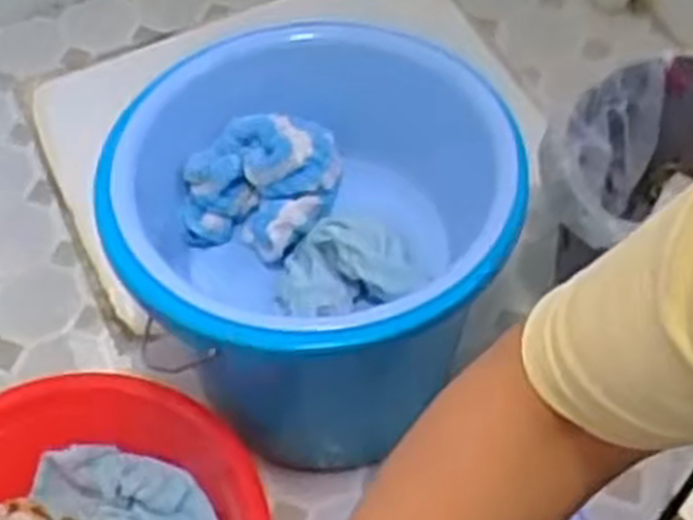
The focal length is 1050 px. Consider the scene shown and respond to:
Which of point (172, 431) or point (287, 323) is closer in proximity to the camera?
point (287, 323)

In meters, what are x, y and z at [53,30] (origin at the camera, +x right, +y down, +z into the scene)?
(-0.375, -0.294, 1.332)

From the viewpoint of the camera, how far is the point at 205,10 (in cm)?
137.4

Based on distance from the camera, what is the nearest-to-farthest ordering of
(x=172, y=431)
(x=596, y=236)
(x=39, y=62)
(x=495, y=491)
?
(x=495, y=491) < (x=596, y=236) < (x=172, y=431) < (x=39, y=62)

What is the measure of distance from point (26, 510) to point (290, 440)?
241mm

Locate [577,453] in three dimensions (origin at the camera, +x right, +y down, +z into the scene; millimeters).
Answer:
(96, 81, 444)

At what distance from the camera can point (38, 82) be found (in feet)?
4.32

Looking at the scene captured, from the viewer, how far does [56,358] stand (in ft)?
3.48

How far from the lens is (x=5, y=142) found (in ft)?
4.06

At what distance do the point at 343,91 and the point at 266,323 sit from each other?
274 millimetres

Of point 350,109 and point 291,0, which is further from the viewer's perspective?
point 291,0

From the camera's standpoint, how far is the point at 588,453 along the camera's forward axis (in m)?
0.44

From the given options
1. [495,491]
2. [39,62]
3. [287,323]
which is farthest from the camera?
[39,62]

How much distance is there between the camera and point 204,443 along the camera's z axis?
0.92 m

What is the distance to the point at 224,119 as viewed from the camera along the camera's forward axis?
2.955ft

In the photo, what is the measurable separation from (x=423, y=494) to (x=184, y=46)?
998 mm

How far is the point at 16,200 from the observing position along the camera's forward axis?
1.19 m

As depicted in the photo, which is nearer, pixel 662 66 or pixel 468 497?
pixel 468 497

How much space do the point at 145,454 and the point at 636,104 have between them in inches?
21.02

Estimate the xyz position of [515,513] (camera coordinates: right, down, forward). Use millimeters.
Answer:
(71, 107, 449)

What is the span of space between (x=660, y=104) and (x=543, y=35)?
0.33 m

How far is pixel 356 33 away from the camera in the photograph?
0.92 metres

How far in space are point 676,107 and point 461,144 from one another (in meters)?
0.20
